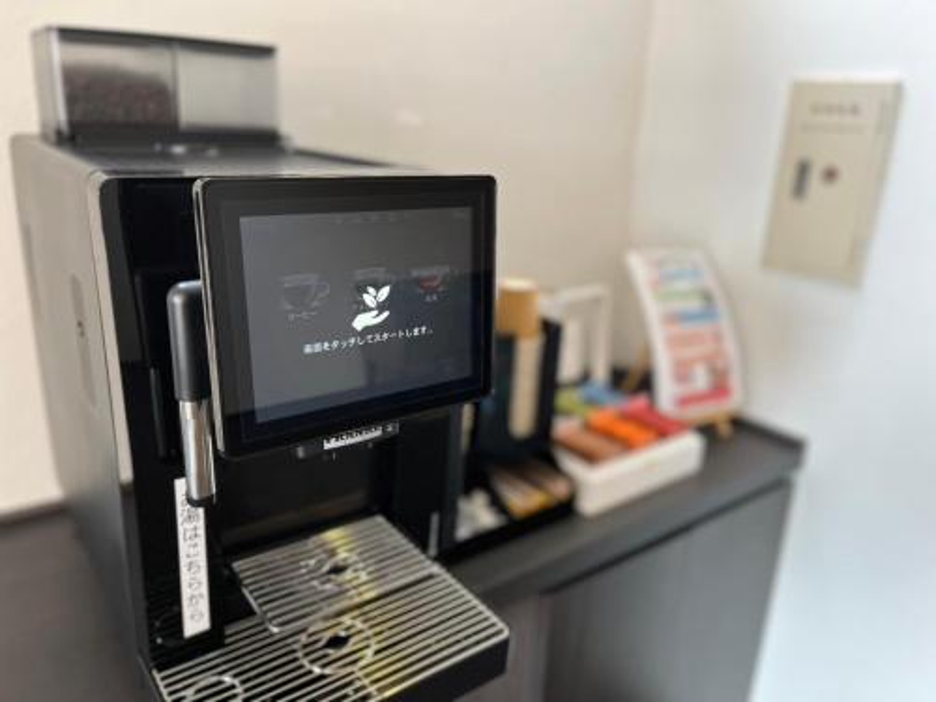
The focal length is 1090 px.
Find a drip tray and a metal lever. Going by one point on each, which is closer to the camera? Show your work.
Drip tray: at (330, 573), depth ≈ 103.0 cm
Metal lever: at (191, 388), depth ≈ 81.5 cm
Comparison: 81.5 < 103.0
Closer to the camera: metal lever
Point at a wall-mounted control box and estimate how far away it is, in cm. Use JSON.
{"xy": [832, 176], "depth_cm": 147.4}
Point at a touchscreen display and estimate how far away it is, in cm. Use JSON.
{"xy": [341, 300], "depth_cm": 85.0}
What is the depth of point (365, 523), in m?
1.088
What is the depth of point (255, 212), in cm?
79.8
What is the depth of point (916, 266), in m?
1.405
